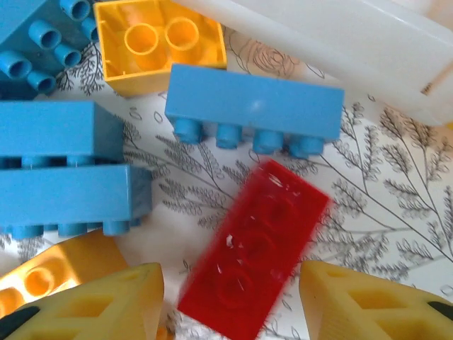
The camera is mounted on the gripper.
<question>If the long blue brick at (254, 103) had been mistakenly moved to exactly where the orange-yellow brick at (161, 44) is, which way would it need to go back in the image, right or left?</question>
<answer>right</answer>
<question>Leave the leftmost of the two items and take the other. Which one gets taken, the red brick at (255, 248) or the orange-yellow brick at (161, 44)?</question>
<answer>the red brick</answer>
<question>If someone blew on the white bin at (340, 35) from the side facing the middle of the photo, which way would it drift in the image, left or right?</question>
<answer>right</answer>
